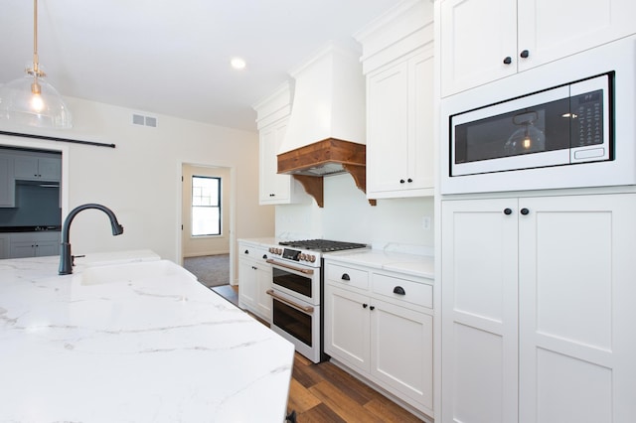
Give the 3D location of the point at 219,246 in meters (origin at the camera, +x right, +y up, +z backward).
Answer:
(-2.83, -1.01, -8.33)

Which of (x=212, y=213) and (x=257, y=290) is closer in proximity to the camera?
(x=257, y=290)

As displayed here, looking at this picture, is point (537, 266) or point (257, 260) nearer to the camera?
point (537, 266)

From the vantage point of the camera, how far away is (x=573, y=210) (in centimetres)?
117

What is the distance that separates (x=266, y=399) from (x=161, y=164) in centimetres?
442

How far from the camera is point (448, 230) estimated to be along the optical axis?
1.55 m

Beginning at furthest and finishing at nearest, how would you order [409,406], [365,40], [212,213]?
[212,213] → [365,40] → [409,406]

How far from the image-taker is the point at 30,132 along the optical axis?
10.9 ft

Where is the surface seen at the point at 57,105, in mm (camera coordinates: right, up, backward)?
(-1712, 695, -1908)

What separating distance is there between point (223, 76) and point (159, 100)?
1.20 metres

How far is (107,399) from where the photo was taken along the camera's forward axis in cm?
48

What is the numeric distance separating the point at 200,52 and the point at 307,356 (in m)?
2.81

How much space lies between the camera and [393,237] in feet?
8.33

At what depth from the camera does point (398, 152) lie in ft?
6.88

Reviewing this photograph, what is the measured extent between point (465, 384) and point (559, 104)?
4.52 ft

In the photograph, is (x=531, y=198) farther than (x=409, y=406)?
No

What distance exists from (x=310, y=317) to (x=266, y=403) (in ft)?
6.69

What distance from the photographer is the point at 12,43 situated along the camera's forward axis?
2.40 m

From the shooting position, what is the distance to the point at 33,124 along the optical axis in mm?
1967

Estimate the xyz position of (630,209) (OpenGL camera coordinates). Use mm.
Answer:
(1125, 9, -1047)

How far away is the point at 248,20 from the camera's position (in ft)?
7.02

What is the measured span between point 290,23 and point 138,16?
109 centimetres

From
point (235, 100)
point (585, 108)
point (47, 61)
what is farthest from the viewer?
point (235, 100)
